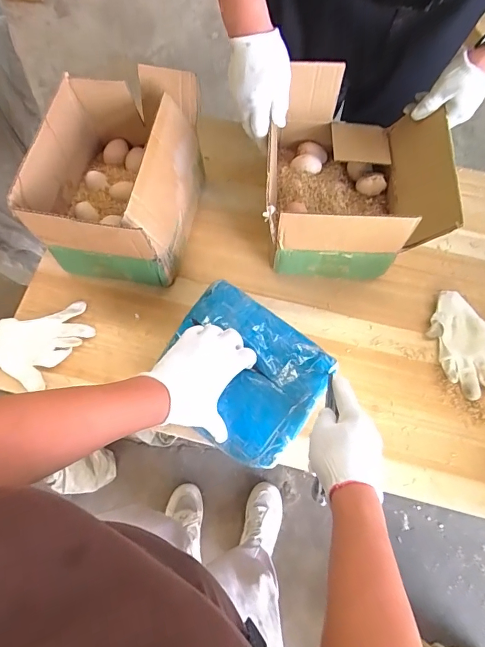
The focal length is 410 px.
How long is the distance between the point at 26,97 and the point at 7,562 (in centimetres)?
120.7

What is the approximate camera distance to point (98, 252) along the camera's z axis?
23.43 inches

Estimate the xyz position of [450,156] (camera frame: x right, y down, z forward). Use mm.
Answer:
(299, -240, 592)

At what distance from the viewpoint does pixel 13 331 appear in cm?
64.5

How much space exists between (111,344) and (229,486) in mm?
755

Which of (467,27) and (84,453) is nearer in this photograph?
(84,453)

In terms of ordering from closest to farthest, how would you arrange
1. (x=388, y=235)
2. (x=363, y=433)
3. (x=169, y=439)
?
(x=363, y=433) → (x=388, y=235) → (x=169, y=439)

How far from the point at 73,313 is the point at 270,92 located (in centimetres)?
44.1

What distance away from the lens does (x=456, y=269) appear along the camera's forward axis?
2.294ft

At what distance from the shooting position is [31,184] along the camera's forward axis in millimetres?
581

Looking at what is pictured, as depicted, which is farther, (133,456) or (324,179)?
(133,456)

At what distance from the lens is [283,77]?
0.544 meters

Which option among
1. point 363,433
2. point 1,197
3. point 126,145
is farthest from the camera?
point 1,197

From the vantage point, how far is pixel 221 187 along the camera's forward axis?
76.4 centimetres

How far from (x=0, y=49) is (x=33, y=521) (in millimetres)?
1005

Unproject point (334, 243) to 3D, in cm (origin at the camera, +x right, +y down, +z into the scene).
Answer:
(13.1, -11.5, 59.1)

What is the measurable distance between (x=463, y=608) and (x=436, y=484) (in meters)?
0.860

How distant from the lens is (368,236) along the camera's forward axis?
56.9 cm

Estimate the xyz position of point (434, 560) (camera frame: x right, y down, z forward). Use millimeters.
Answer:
(553, 683, 1188)

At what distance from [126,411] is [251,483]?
93.2 centimetres

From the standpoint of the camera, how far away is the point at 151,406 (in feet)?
1.376

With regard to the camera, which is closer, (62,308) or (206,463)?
(62,308)

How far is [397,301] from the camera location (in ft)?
2.230
